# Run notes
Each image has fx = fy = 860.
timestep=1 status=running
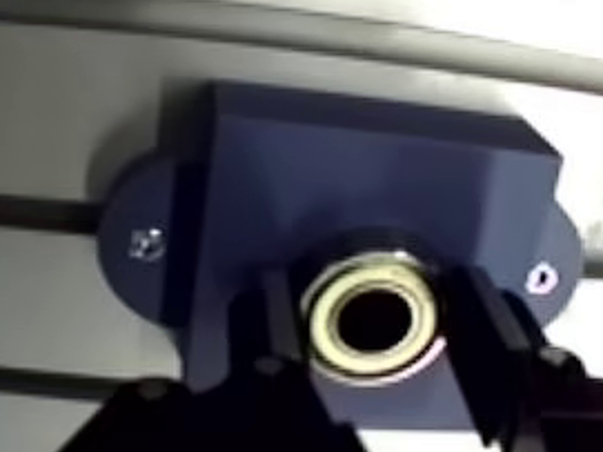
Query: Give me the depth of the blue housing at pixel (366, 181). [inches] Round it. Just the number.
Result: 7
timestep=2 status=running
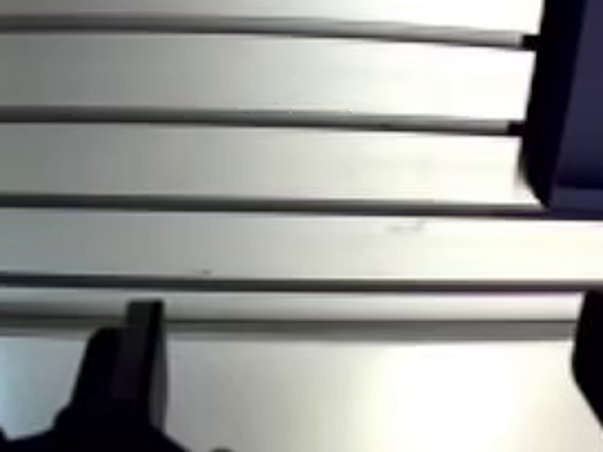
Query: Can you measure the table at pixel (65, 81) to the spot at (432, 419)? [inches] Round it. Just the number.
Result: 12
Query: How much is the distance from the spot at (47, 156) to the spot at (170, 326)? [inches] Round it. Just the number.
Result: 5
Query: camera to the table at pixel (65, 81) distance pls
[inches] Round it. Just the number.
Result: 17
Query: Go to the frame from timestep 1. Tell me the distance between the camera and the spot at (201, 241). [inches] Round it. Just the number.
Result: 7
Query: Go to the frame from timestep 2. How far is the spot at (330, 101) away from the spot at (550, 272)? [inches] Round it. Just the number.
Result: 7
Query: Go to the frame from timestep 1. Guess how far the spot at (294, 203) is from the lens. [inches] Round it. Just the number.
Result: 7
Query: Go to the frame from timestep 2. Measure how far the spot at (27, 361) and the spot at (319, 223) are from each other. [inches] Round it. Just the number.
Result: 7
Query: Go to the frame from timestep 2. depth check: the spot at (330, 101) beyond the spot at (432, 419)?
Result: No.
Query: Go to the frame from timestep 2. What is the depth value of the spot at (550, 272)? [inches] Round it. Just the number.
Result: 20
